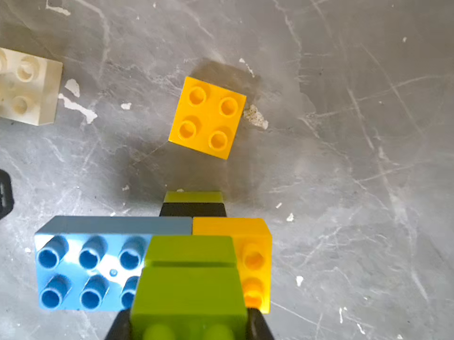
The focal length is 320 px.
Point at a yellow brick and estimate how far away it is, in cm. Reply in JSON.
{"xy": [209, 108], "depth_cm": 15.7}
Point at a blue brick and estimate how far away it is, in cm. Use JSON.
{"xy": [90, 251], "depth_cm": 12.9}
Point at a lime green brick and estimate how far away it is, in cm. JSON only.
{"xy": [187, 317], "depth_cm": 8.0}
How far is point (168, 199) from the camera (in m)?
0.174
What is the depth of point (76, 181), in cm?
18.4
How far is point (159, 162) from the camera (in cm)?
18.1
